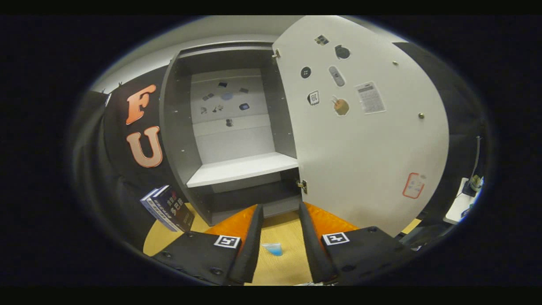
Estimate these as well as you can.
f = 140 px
depth to the point at [243, 92] - 69 centimetres
point-to-point distance the point at [345, 189]–the point at [239, 165] - 39 centimetres
the point at [171, 103] camera depth - 35 centimetres
3D distance between the point at [171, 103] and the point at [243, 92] - 42 centimetres
camera range to the point at [345, 189] - 30 centimetres
distance between the point at [266, 195] and the point at [239, 136] - 36 centimetres
